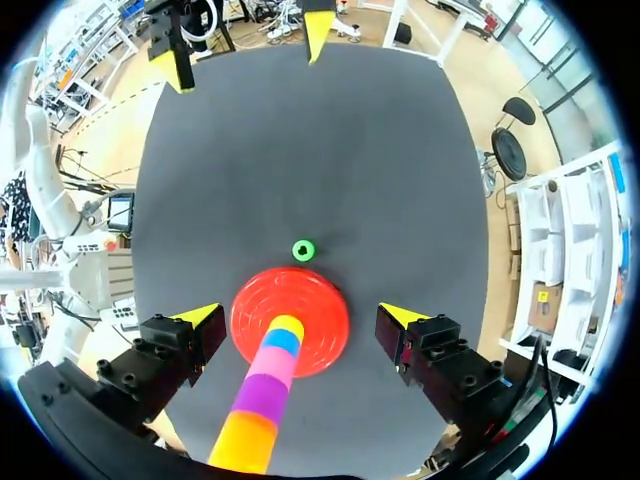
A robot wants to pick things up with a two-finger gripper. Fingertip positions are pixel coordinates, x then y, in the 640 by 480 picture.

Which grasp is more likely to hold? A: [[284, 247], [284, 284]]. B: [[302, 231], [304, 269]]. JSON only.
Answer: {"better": "B", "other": "slips"}

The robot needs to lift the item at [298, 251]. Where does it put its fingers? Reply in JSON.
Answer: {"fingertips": [[300, 233], [307, 267]]}

